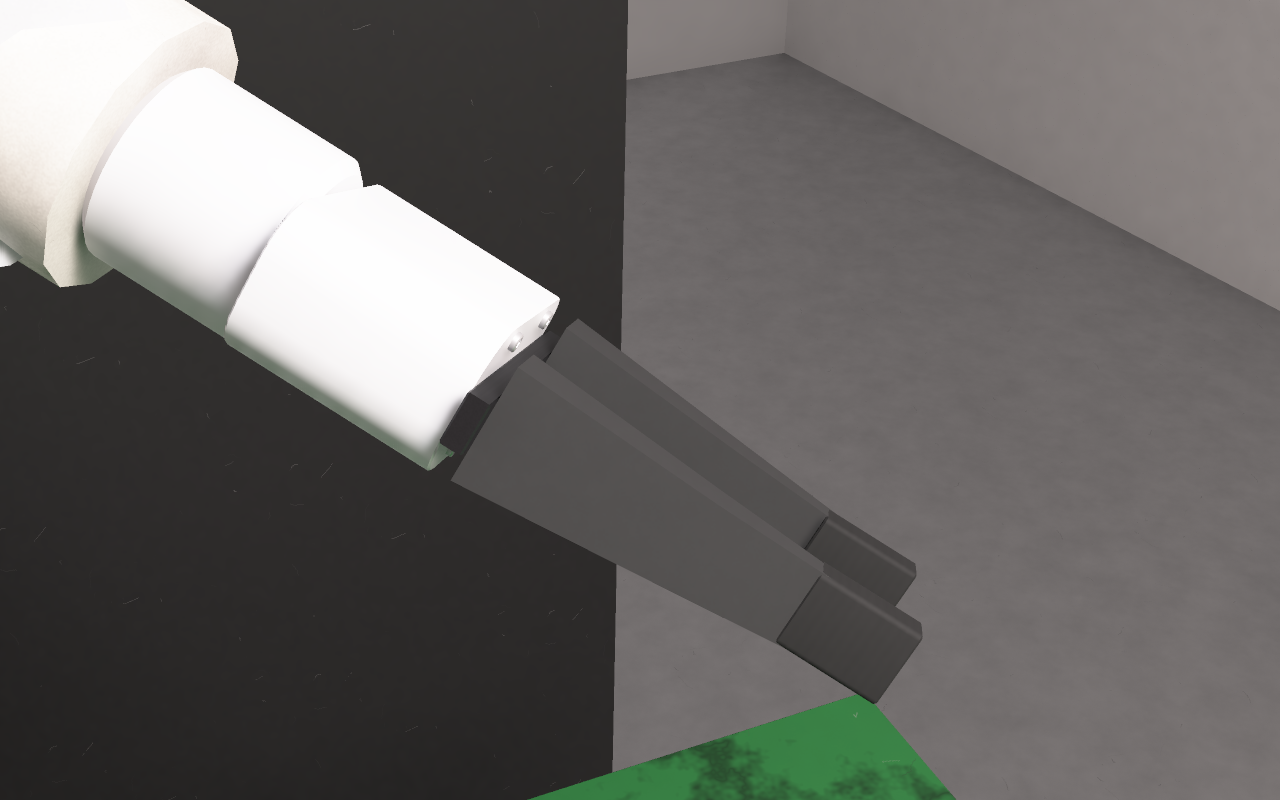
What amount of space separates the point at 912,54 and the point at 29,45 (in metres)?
3.31

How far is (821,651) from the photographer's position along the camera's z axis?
13.71 inches

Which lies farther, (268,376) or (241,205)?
(268,376)

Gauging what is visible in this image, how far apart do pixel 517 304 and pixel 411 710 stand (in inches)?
32.27

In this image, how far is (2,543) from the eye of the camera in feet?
3.03

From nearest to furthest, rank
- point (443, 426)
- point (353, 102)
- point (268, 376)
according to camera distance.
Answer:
1. point (443, 426)
2. point (353, 102)
3. point (268, 376)

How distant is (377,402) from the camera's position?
13.43 inches

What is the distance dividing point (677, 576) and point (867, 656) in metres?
0.05

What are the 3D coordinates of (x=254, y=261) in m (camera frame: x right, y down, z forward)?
(-0.088, -0.032, 0.350)

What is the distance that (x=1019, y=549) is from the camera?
213.1 centimetres

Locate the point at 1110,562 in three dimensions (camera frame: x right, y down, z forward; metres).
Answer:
(0.649, 0.224, 2.110)

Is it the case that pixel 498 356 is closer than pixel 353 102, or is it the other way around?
pixel 498 356

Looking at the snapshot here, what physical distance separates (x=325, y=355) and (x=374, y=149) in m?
0.59

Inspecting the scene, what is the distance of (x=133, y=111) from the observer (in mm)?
354

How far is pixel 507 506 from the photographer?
345 mm

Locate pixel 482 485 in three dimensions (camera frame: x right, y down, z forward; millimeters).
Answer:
(-35, 19, 344)

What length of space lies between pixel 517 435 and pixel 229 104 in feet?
0.35

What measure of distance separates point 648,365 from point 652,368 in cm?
1.2

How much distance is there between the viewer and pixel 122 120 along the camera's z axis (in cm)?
35.2

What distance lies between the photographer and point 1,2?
336 mm

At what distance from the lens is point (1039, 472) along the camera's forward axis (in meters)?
2.30

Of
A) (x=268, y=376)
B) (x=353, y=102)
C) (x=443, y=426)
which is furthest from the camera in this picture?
(x=268, y=376)
